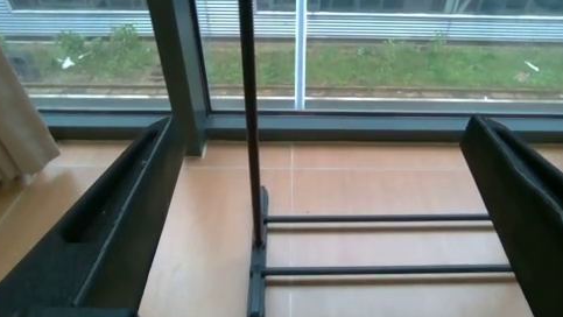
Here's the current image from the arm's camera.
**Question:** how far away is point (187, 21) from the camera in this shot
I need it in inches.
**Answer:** About 43.7 in from the camera.

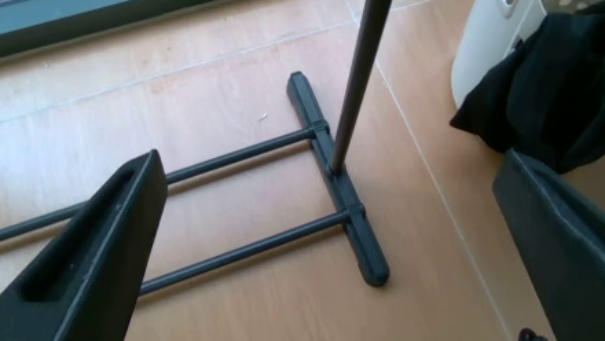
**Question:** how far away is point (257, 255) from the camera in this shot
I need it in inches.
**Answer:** About 28.2 in from the camera.

